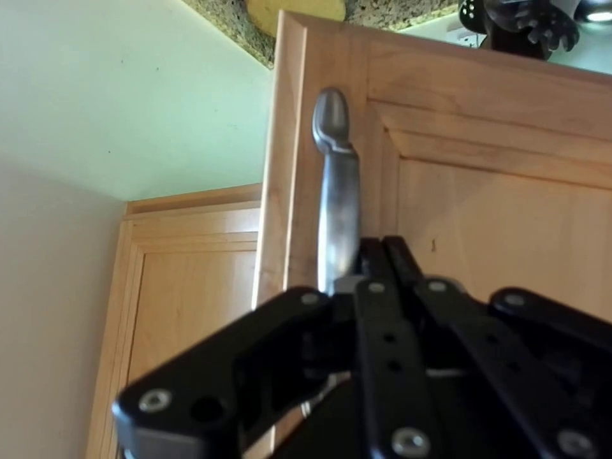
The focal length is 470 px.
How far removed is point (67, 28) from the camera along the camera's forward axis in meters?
0.673

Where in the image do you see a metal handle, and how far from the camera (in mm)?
(339, 197), 160 mm

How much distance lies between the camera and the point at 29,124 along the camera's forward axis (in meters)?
0.613

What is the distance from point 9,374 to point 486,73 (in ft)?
2.020

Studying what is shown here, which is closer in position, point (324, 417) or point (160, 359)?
point (324, 417)

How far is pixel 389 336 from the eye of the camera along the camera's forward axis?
0.099 m

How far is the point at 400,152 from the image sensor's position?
0.191m

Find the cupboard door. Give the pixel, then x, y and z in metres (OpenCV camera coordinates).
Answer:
(523, 211), at (0.093, -0.008, 0.203)

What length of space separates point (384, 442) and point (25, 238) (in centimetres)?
64.2

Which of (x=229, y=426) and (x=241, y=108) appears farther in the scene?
(x=241, y=108)

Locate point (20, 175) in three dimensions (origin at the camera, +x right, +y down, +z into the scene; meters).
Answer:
(-0.368, -0.070, 0.597)

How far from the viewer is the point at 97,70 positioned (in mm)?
705

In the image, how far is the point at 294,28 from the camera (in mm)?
183

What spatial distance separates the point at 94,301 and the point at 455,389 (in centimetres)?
65.9

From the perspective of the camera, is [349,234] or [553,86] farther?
[553,86]

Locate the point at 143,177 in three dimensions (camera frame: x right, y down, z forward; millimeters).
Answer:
(-263, -84, 749)

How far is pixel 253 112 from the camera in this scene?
39.36 inches

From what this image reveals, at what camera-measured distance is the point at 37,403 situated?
0.582 metres

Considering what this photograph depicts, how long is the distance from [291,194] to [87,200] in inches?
23.07
